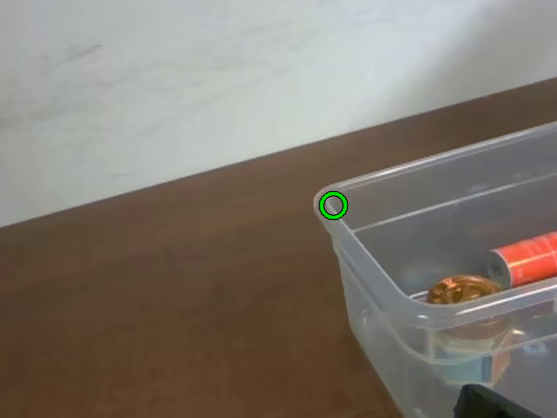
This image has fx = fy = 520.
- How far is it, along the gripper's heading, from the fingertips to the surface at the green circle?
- 21.7 cm
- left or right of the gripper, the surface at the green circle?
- right
